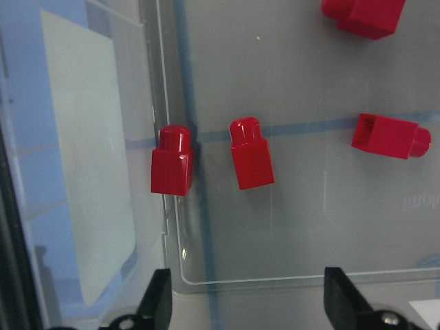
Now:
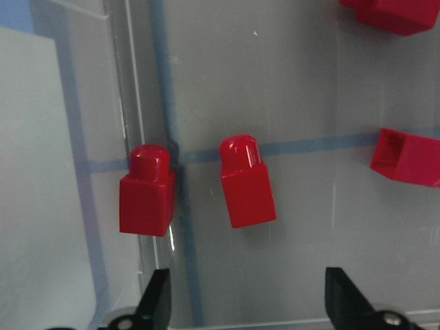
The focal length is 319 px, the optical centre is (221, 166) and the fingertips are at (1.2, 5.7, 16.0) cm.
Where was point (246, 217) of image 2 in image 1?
[251, 180]
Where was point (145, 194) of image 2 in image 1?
[171, 161]
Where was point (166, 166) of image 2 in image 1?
[187, 141]
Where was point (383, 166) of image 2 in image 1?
[361, 143]
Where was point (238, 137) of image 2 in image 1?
[244, 119]
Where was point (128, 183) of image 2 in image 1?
[159, 153]
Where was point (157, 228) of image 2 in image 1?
[180, 189]
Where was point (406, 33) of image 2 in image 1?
[376, 37]
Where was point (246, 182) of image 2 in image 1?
[250, 152]
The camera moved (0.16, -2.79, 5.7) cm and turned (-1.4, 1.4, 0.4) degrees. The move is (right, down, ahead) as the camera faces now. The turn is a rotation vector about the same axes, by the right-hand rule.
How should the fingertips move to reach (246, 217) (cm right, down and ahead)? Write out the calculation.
Same point in image 1: (251, 180)
Lens distortion: small
Corrected for the turn = (251, 180) rotated by (1.4, -1.4, -0.4) degrees = (243, 172)
Parallax in y = 172 - 217 = -45 px
Pixels from centre = 172 - 166 = 6 px
Depth = (focal length × move down - pixels from centre × move ahead) / parallax = (319 × (-2.79) - 6 × 5.7) / (-45) = (-890.01 - 34.2) / (-45) = -924.21 / (-45) = 20.5 cm
Right of the camera = (x - centre x) × depth / focal length = (246 - 221) × 20.5 / 319 = 1.6 cm
Down from the camera = (y - centre y) × depth / focal length = (217 - 166) × 20.5 / 319 = 3.3 cm
Offset = (right, down, depth) - fingertips = (1.6, 3.3, 20.5) - (1.2, 5.7, 16.0) = (0.4, -2.4, 4.5) cm
Between the fingers? no
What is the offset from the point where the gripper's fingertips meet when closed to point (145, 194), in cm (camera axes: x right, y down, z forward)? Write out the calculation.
Same point in image 1: (171, 161)
Lens distortion: small
Corrected for the turn = (171, 161) rotated by (1.4, -1.4, -0.4) degrees = (163, 154)
Parallax in y = 154 - 194 = -40 px
Pixels from centre = 154 - 166 = -12 px
Depth = (focal length × move down - pixels from centre × move ahead) / parallax = (319 × (-2.79) - (-12) × 5.7) / (-40) = (-890.01 - (-68.4)) / (-40) = -821.61 / (-40) = 20.5 cm
Right of the camera = (x - centre x) × depth / focal length = (145 - 221) × 20.5 / 319 = -4.9 cm
Down from the camera = (y - centre y) × depth / focal length = (194 - 166) × 20.5 / 319 = 1.8 cm
Offset = (right, down, depth) - fingertips = (-4.9, 1.8, 20.5) - (1.2, 5.7, 16.0) = (-6.1, -3.9, 4.5) cm
Between the fingers? no
